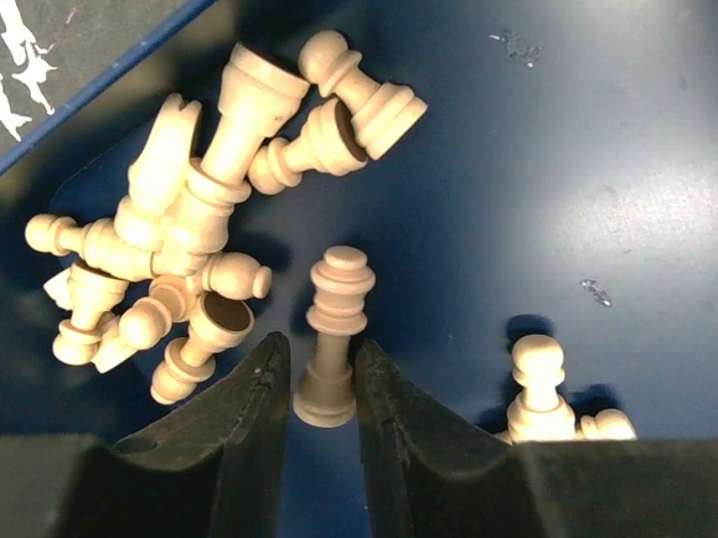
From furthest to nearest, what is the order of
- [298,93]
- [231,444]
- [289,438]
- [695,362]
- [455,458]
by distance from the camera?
[289,438] → [695,362] → [298,93] → [231,444] → [455,458]

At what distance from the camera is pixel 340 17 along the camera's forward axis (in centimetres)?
11.6

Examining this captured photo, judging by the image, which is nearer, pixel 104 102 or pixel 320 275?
pixel 104 102

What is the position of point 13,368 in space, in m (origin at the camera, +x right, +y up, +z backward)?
(-0.091, -0.026, -0.134)

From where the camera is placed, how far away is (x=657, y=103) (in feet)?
0.367

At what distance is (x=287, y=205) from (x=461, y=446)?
8.2 cm

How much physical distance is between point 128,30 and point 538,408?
13.7cm

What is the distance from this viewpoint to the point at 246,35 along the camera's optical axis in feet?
0.350

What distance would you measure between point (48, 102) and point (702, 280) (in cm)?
16.9

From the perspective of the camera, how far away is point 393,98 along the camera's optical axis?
109 millimetres

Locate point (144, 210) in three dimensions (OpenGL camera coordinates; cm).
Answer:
(-5.2, 1.4, -12.8)

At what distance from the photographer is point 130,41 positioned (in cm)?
13.0

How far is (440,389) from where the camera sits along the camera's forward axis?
0.150 meters

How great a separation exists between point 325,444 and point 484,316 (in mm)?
67

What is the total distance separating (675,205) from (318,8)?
3.46 inches

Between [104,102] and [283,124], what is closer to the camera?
[104,102]

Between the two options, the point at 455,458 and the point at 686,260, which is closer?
the point at 455,458

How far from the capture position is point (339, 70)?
110mm

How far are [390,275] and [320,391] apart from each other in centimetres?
3.5

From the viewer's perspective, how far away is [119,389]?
0.530 feet

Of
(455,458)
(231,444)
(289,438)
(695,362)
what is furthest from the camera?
(289,438)

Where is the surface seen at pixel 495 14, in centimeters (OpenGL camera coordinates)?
(2.7, 5.1, -11.1)

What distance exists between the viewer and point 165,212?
0.125 meters
